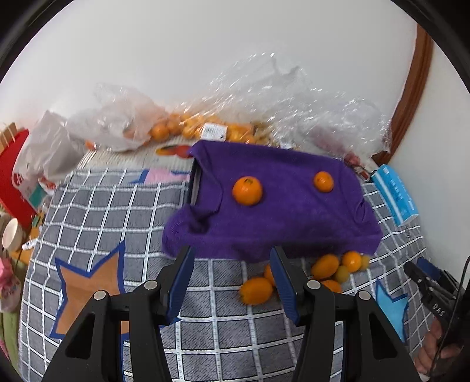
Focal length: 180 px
**Before I do anything, I need to know how wide the large orange near [247, 191] is. Give it in cm.**
Roughly 4.4 centimeters.

**Along the viewing direction, how far away is the large orange near [247, 191]? Give it in cm.**
Looks like 25.4 centimeters.

**What's the depth to the purple cloth near [310, 222]? Give it in cm.**
Around 27.3 centimeters.

